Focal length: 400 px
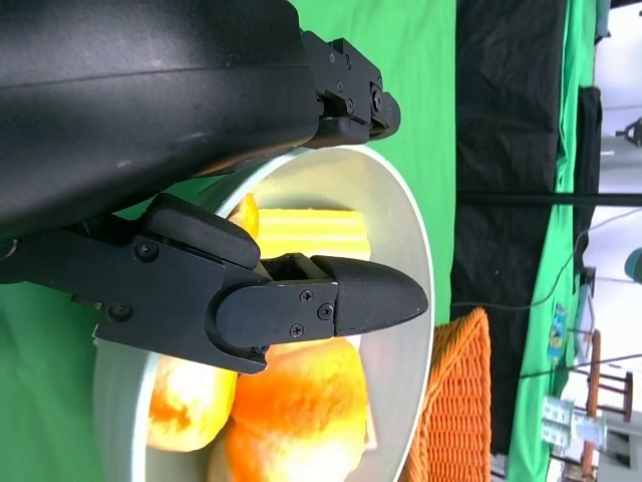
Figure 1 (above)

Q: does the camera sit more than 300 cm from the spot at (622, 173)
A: No
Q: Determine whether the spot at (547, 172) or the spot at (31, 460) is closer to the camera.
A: The spot at (31, 460) is closest.
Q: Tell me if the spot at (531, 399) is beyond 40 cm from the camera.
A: Yes
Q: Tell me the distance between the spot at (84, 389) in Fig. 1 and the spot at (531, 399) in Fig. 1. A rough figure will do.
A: I get 93 cm.
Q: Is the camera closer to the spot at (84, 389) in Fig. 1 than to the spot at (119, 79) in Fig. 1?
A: No
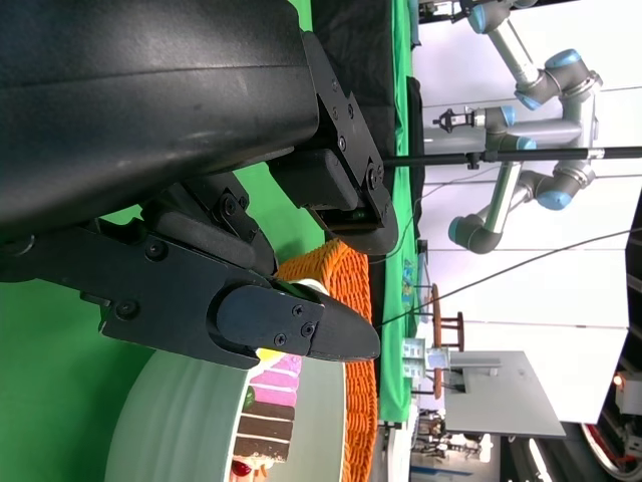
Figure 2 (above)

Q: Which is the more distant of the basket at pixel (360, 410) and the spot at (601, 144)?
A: That would be the spot at (601, 144).
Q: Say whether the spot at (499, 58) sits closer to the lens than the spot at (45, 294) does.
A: No
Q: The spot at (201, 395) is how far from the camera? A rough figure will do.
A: 16 cm or so.
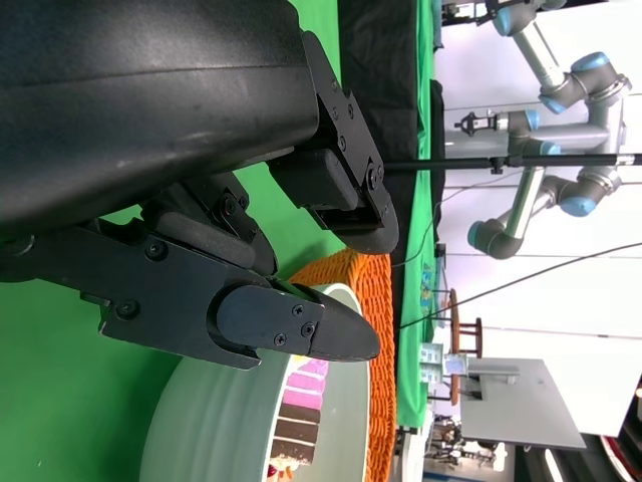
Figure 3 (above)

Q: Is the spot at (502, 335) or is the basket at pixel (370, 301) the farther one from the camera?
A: The spot at (502, 335), I'd say.
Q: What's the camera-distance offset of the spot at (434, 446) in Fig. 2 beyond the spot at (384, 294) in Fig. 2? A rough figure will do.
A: The gap is 474 cm.
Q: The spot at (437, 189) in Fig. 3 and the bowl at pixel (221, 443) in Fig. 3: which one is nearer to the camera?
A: The bowl at pixel (221, 443) in Fig. 3, I think.
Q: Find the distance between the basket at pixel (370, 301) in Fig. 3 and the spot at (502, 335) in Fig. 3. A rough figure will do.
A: 194 cm
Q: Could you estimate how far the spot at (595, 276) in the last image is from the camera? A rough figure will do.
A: That's 200 cm.
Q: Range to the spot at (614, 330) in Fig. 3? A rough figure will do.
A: 198 cm, roughly.
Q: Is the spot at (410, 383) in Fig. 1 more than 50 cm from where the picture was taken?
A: No
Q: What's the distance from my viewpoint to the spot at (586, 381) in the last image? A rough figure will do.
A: It's roughly 212 cm from the lens.
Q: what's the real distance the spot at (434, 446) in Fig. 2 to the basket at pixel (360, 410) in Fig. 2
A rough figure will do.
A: The distance is about 606 cm.
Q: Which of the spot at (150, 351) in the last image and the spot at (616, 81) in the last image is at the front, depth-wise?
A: The spot at (150, 351) in the last image is closer to the camera.
